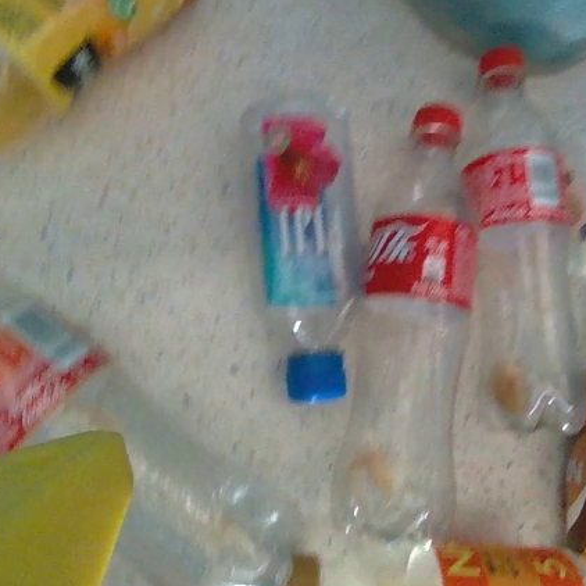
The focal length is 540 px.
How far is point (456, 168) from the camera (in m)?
0.34
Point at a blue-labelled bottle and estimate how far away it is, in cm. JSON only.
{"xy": [295, 132], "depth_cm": 27.8}
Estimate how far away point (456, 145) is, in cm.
33.4
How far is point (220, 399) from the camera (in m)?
0.29
